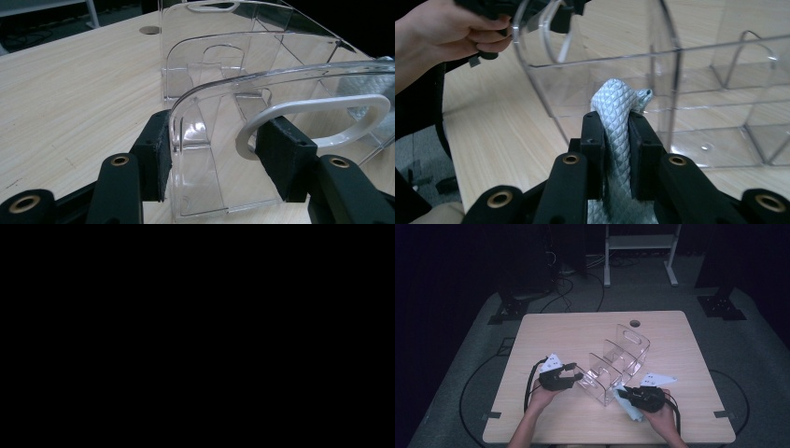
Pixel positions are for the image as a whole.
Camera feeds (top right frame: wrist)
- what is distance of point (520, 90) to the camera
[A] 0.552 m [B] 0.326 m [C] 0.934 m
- [B] 0.326 m
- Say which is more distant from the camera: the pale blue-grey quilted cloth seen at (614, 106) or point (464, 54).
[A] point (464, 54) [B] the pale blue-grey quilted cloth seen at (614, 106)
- [A] point (464, 54)
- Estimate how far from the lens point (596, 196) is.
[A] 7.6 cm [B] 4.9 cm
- [A] 7.6 cm
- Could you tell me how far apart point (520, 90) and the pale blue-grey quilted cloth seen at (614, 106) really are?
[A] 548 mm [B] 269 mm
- [B] 269 mm
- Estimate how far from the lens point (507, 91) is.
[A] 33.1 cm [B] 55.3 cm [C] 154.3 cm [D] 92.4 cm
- [A] 33.1 cm
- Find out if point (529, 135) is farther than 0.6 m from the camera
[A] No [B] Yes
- [A] No
